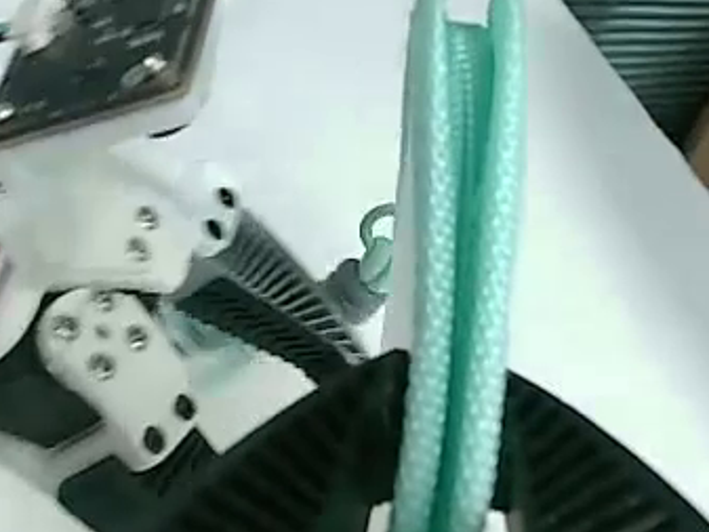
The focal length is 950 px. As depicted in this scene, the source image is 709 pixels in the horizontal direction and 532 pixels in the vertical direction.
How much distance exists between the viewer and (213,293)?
0.252m

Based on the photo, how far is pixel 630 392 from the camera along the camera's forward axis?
1.659ft

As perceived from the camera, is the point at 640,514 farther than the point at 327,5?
No

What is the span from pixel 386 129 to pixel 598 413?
0.209 metres

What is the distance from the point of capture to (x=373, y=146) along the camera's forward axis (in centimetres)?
55.6

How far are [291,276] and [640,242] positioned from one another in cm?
36.8

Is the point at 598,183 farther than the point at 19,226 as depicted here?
Yes

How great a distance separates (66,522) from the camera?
1.242 ft

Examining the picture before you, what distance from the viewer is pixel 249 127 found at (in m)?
0.534

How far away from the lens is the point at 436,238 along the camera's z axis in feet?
0.407

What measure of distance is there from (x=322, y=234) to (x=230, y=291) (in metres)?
0.252

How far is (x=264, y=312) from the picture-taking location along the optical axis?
0.259 meters

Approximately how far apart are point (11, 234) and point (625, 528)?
158 mm

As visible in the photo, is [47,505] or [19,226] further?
[47,505]

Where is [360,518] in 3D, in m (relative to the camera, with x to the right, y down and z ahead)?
(0.001, 0.030, 0.115)

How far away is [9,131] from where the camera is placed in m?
0.195

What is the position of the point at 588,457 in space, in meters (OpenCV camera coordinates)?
(0.028, 0.023, 0.111)
